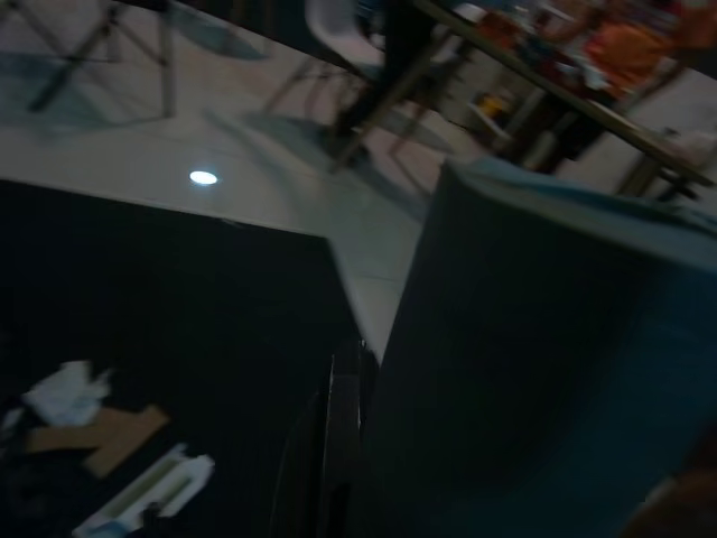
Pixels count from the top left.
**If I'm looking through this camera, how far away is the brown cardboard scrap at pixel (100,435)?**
approximately 737mm

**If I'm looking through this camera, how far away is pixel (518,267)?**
approximately 114mm

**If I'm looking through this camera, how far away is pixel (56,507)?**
approximately 645mm

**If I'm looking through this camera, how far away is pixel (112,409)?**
approximately 776mm

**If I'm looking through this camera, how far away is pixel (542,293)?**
approximately 107mm

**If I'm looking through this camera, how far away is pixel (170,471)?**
approximately 746mm

